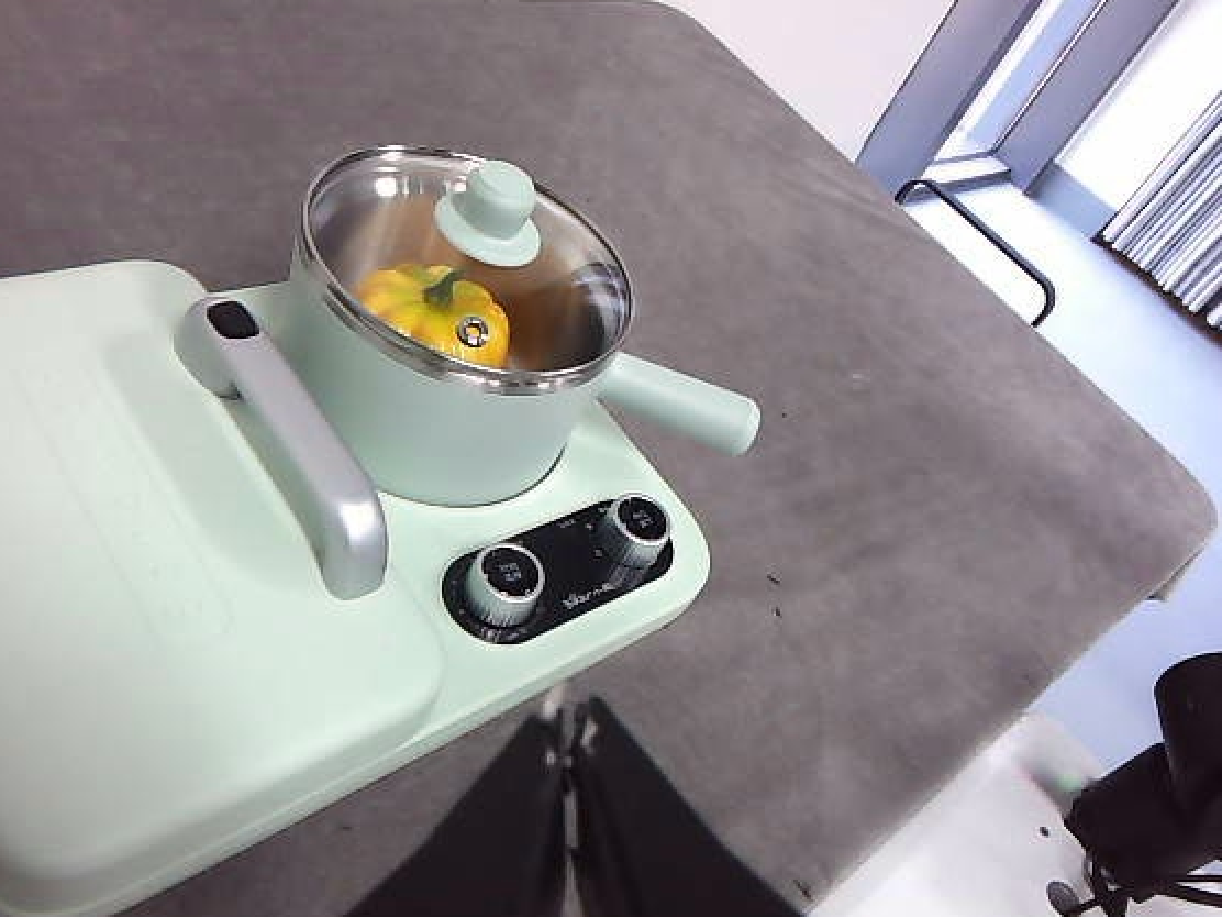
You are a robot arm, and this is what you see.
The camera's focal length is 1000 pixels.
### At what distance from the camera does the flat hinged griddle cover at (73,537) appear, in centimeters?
35.9 cm

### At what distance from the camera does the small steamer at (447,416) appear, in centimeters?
42.5 cm

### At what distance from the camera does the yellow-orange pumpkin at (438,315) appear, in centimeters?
42.4 cm

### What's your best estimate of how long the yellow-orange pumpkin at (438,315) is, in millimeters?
67 mm

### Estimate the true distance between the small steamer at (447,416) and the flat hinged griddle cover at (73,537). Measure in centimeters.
15.0 cm

